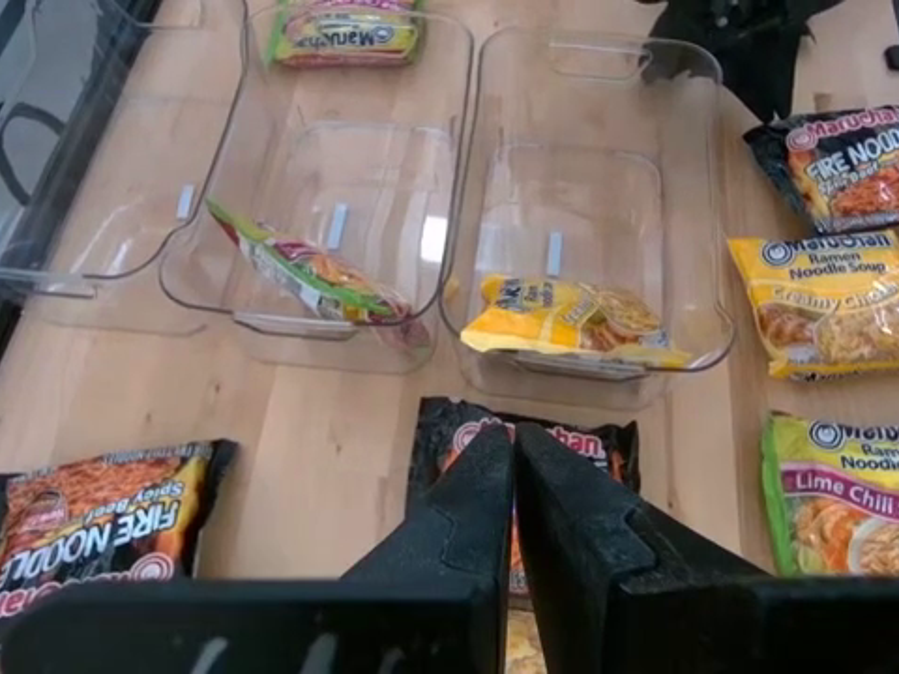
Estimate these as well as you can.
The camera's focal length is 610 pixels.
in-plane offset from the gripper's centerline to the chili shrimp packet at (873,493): Right by 0.242 m, down by 0.158 m
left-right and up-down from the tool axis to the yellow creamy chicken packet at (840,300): Right by 0.254 m, down by 0.061 m
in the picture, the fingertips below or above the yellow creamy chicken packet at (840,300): Below
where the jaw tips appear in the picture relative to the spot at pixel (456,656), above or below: Above
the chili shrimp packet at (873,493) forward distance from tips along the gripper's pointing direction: 0.222 m
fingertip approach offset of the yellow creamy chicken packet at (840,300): 0.315 m
